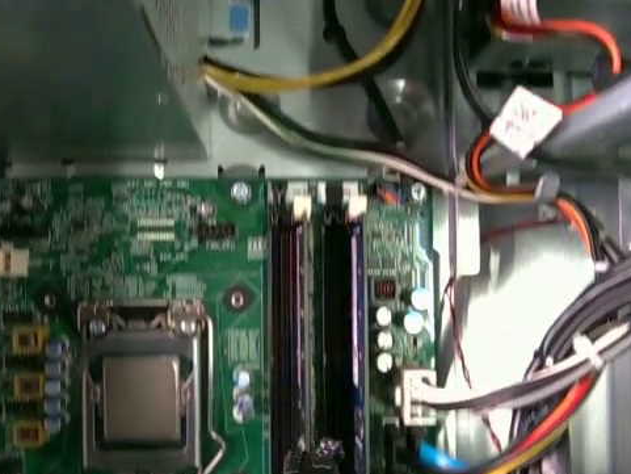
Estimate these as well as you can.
Q1. depth from camera for the ram located at (286, 340)
Use a full sentence.
A1. The ram located at (286, 340) sits 0.203 m from the camera.

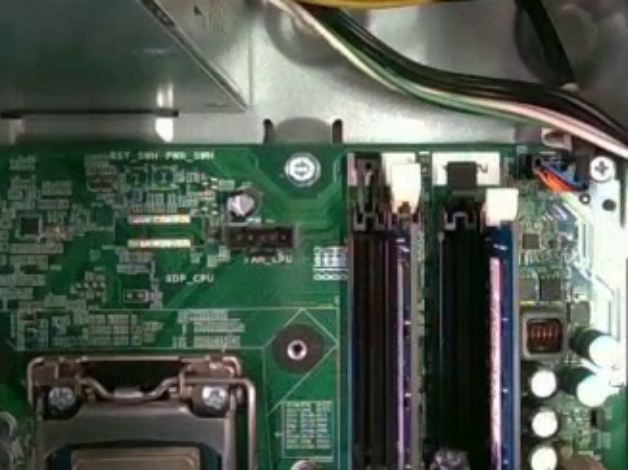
Q2. depth from camera for the green motherboard located at (133, 244)
Use a full sentence.
A2. The green motherboard located at (133, 244) sits 0.185 m from the camera.

